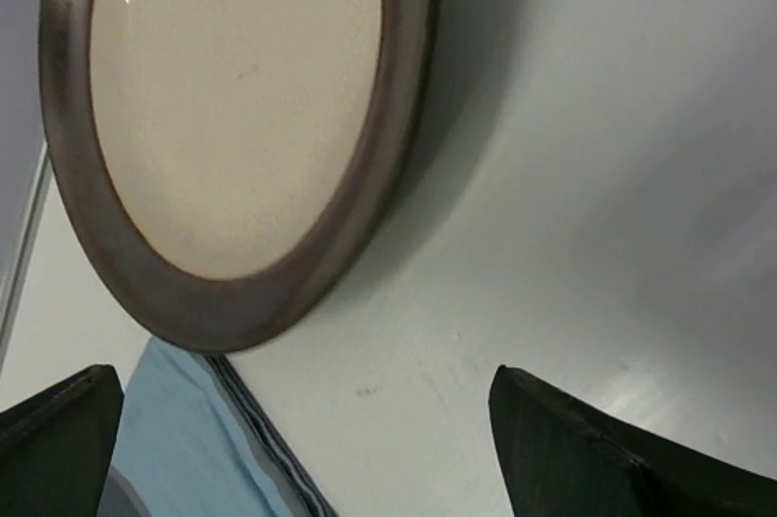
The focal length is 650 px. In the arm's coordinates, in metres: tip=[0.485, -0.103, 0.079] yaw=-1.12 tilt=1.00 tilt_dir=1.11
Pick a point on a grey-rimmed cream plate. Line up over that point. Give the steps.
Grey-rimmed cream plate: at (242, 96)
Spot straight below the gripper: (468, 334)
Error right in the picture ~ -0.104 m
Error up in the picture ~ 0.085 m
Picture right, in the arm's axes = (cos(yaw), sin(yaw)) = (cos(-1.12), sin(-1.12)) = (0.436, -0.900)
Picture up, in the arm's axes = (-sin(yaw), cos(yaw)) = (0.900, 0.436)
Move = error right * picture right + error up * picture up = -0.104 * (0.436, -0.900) + 0.085 * (0.900, 0.436) = (0.031, 0.131) m
Target = tip + move = (0.485, -0.103) + (0.031, 0.131) = (0.516, 0.028) m
Length of the move = sqrt(0.031**2 + 0.131**2) = 0.135 m
Lined up to begin with (within 0.02 m)? 0.135 >= 0.02, so no
